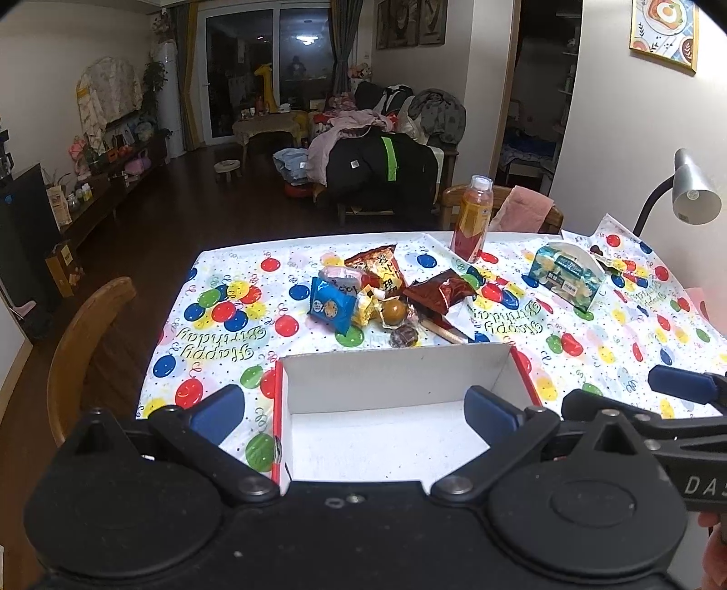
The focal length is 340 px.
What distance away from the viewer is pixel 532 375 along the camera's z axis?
473 mm

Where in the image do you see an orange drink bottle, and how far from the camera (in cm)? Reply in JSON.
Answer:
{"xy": [472, 220], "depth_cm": 64.3}

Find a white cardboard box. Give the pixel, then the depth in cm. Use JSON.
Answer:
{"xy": [395, 381], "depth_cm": 39.9}

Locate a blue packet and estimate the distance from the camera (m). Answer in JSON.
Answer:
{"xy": [331, 306], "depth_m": 0.517}

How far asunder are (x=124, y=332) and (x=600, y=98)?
1693mm

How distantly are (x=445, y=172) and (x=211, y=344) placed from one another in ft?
6.848

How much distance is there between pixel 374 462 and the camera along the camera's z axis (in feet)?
1.220

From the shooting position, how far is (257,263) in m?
0.673

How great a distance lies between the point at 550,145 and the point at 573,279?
3.594 metres

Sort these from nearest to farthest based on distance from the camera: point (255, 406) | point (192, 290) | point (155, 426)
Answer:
point (155, 426) → point (255, 406) → point (192, 290)

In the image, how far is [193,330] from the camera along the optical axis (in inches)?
20.48

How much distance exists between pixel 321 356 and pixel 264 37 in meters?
5.054

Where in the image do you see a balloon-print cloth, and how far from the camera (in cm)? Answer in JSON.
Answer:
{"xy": [218, 331], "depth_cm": 52.3}

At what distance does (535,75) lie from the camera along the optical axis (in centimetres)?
312.6

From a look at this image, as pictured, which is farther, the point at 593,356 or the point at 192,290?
the point at 192,290

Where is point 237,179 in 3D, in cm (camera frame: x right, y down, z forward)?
(-118.2, -128.4, 304.7)

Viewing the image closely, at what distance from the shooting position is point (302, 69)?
3874mm

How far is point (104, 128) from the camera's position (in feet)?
7.334

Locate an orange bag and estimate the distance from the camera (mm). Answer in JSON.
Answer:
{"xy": [379, 268], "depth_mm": 579}

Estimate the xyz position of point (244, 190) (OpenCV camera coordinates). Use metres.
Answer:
(-1.005, -1.056, 2.790)

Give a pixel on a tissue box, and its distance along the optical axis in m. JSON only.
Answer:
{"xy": [567, 274], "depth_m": 0.594}

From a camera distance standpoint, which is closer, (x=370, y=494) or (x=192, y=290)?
(x=370, y=494)

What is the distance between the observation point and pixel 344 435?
39.9cm
